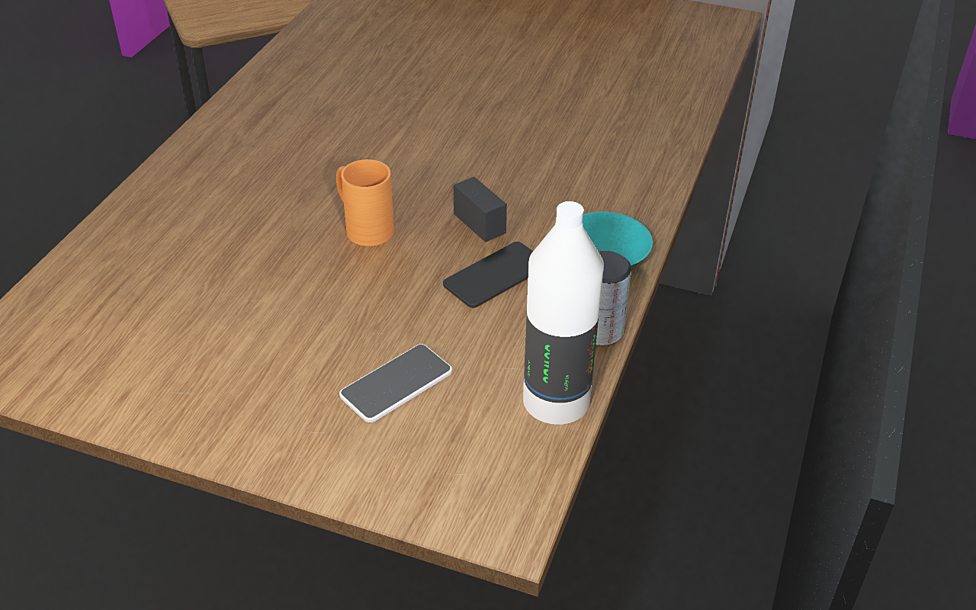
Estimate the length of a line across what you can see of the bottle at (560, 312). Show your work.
Physical size ≈ 8.4 cm
Endpoints: (527, 309), (597, 316)
Apparent size = sqrt((597 - 527)^2 + (316 - 309)^2) = 70 px
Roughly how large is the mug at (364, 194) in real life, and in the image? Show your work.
Physical size ≈ 12.9 cm
Endpoints: (362, 160), (367, 245)
Apparent size = sqrt((367 - 362)^2 + (245 - 160)^2) = 85 px
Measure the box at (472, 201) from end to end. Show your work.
Physical size ≈ 10.8 cm
Endpoints: (453, 185), (506, 232)
Apparent size = sqrt((506 - 453)^2 + (232 - 185)^2) = 71 px
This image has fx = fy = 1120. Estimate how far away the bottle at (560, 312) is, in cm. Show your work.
Depth = focal length * physical size / apparent size = 1120 * 8.4 / 70 = 134.4 cm
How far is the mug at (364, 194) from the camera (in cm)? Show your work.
Depth = focal length * physical size / apparent size = 1120 * 12.9 / 85 = 170.0 cm
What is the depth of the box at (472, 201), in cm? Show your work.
Depth = focal length * physical size / apparent size = 1120 * 10.8 / 71 = 170.4 cm
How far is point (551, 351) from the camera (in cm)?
135.7
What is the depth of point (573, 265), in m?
1.280
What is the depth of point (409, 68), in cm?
210.3
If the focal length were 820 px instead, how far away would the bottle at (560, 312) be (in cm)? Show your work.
Depth = focal length * physical size / apparent size = 820 * 8.4 / 70 = 98.4 cm
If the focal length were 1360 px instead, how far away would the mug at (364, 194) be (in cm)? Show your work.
Depth = focal length * physical size / apparent size = 1360 * 12.9 / 85 = 206.4 cm
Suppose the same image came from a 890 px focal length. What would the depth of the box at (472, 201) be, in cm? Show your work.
Depth = focal length * physical size / apparent size = 890 * 10.8 / 71 = 135.4 cm
